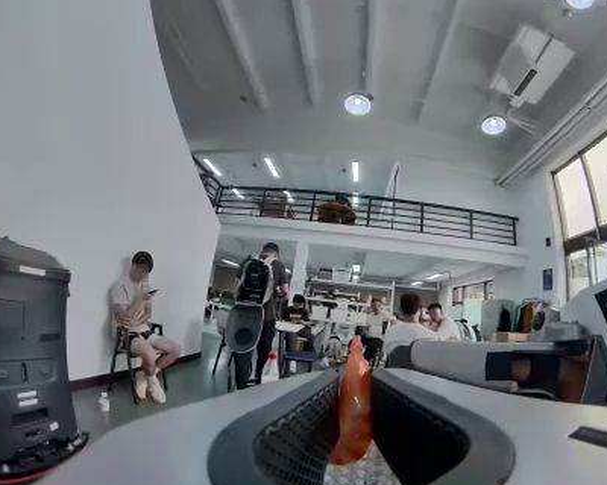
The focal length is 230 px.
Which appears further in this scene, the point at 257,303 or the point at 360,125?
the point at 360,125

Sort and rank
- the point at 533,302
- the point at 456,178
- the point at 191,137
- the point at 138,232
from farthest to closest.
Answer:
1. the point at 191,137
2. the point at 456,178
3. the point at 533,302
4. the point at 138,232

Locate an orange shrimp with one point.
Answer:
(352, 397)

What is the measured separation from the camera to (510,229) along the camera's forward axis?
14.005 ft

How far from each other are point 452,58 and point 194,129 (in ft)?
22.917

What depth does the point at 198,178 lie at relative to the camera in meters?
2.848

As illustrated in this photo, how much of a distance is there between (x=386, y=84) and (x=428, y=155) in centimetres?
201.8

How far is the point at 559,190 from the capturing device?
306.7cm

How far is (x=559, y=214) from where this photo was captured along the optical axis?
9.845ft

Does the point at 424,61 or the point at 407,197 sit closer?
the point at 424,61

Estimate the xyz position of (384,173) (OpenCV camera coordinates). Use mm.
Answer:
(2408, -2153, 6571)

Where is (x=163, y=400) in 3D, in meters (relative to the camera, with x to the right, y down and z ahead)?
(-1.272, 1.313, 1.629)

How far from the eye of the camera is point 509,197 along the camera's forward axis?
4.520 m

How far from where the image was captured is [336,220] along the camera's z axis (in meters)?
5.479

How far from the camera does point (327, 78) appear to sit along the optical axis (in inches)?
195.09

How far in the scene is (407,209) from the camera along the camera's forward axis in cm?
511.9

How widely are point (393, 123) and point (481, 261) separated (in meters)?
4.133

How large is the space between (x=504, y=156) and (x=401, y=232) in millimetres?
3884
